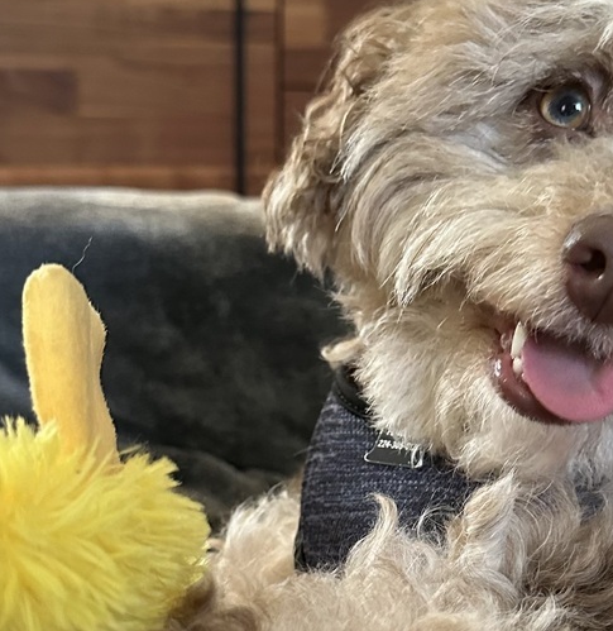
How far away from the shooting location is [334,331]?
66.5 inches

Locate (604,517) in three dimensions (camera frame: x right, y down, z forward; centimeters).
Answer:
(22, 15, 79)

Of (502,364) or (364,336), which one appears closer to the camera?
(502,364)

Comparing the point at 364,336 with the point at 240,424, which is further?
the point at 240,424

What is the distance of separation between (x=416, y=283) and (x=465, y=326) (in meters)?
0.06

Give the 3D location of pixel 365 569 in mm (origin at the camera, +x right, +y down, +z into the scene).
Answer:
(41, 175, 755)

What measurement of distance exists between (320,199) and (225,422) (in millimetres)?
637

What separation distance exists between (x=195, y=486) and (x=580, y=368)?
862 mm

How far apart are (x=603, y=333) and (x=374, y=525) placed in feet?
0.77

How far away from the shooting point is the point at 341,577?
0.78 meters

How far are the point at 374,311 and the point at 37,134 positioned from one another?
233cm

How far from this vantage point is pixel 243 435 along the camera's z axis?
169cm

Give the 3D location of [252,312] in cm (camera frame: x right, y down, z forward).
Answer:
(-8, 0, 167)

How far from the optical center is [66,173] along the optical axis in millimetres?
3257

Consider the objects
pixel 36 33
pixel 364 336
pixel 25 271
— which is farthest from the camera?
pixel 36 33

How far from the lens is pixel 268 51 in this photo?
327 cm

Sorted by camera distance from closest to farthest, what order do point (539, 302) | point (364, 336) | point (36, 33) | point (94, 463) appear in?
point (94, 463)
point (539, 302)
point (364, 336)
point (36, 33)

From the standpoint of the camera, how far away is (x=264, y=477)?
1.66m

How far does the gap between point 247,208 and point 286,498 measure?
59 cm

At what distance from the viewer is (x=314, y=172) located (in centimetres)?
111

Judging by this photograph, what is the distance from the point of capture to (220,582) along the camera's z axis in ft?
2.82

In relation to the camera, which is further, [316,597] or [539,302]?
[539,302]

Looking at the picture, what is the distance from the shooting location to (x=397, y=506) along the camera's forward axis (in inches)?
36.5
